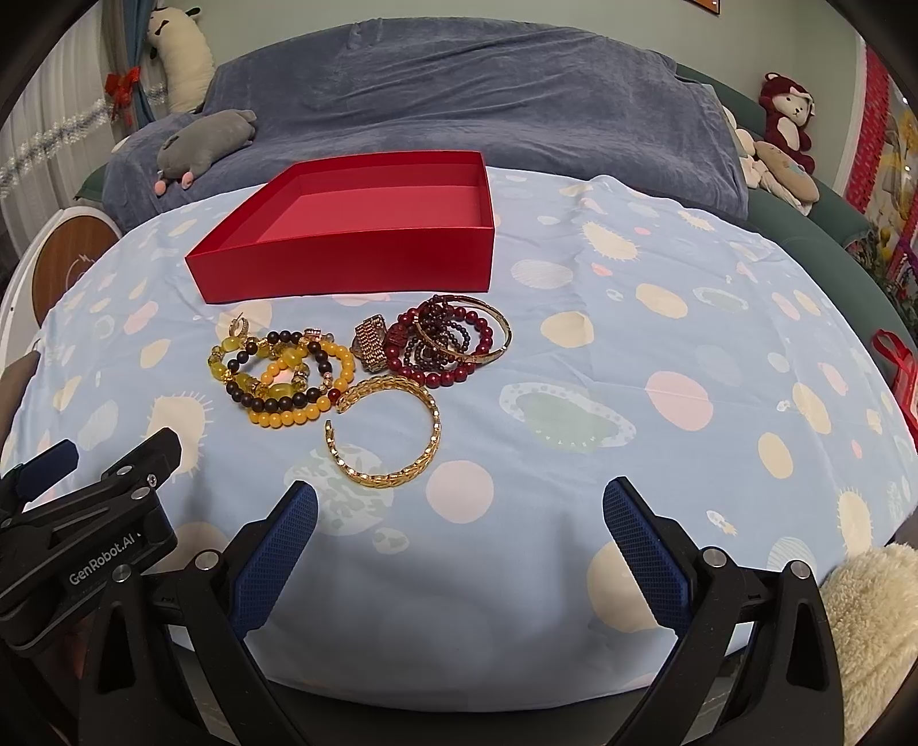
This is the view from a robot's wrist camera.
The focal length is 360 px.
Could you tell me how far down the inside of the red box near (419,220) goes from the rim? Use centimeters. 4.7 cm
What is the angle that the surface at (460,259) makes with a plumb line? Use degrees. 1°
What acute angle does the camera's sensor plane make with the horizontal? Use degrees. 42°
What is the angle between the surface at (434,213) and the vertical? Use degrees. 89°
